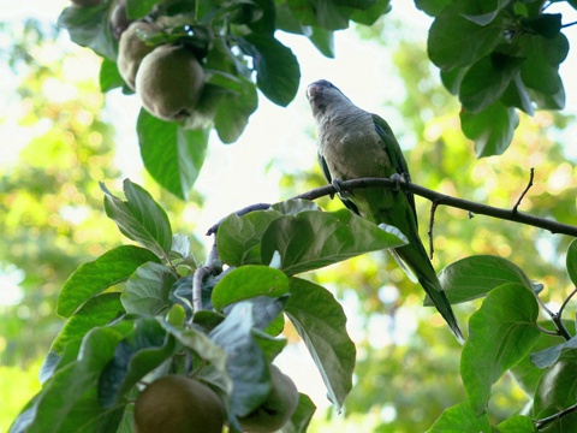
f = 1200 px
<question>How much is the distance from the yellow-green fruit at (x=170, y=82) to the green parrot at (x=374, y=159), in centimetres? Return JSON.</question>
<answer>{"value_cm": 31.1}</answer>
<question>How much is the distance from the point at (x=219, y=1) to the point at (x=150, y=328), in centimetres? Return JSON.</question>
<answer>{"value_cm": 42.4}</answer>
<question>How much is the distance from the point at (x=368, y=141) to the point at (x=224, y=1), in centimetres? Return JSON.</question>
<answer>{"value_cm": 27.5}</answer>
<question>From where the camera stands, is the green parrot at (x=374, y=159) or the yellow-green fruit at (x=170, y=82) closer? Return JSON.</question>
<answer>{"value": "yellow-green fruit"}</answer>
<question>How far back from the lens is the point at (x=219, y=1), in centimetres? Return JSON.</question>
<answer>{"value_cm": 103.3}</answer>
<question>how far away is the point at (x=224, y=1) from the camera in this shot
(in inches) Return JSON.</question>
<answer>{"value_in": 40.7}</answer>
